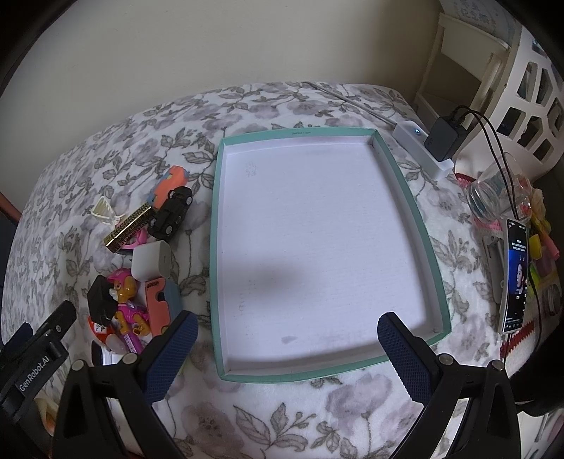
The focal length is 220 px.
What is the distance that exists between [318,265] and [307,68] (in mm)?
458

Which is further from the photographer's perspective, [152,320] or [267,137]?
[267,137]

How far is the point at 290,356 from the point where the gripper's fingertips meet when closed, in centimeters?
9.1

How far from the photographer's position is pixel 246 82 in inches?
15.39

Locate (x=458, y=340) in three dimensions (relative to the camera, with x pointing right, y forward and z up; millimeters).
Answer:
(210, 184, -112)

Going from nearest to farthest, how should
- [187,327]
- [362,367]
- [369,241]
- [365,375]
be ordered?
[187,327]
[362,367]
[365,375]
[369,241]

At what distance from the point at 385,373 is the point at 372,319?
0.204 ft

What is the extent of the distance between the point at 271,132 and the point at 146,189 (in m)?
0.21

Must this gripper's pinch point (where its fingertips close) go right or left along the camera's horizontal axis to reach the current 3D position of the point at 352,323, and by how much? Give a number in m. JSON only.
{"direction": "right", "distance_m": 0.065}

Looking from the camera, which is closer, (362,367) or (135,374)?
(135,374)

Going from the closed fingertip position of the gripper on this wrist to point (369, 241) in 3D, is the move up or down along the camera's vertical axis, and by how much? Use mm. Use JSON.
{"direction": "up", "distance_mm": 45}

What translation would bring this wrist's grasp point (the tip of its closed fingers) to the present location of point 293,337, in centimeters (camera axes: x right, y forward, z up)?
(0.6, 6.9, -4.9)

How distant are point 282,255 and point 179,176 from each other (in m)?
0.18

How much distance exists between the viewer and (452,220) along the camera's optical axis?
0.24 metres

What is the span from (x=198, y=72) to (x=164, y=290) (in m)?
0.48

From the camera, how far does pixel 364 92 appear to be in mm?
375

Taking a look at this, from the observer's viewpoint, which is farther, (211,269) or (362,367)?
(211,269)

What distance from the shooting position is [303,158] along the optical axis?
11.20 inches

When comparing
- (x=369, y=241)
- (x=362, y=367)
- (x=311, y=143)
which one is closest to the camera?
(x=362, y=367)

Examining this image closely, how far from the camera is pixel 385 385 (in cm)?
17.4

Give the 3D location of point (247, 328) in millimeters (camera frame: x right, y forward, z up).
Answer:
(-38, 203, -78)

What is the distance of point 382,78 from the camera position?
0.38 metres

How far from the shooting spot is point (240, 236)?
0.791 ft

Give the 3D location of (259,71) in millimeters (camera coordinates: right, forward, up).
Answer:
(-61, 371, 406)

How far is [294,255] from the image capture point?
230mm

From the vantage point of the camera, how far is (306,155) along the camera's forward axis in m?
0.29

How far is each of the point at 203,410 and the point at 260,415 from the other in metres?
0.06
